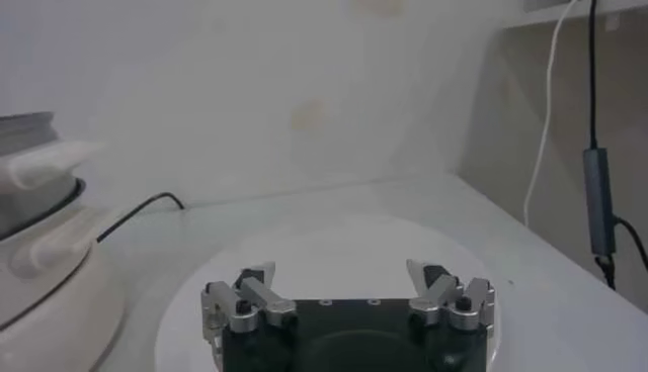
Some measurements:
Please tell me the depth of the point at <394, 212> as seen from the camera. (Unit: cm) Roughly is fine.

52 cm

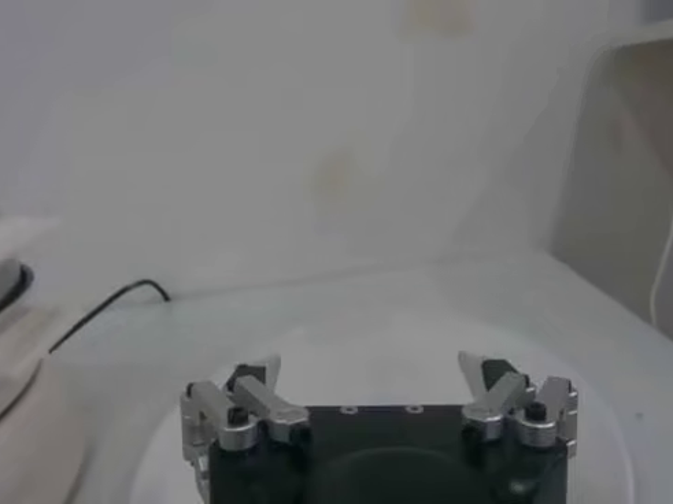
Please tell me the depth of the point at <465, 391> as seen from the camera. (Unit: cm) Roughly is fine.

36 cm

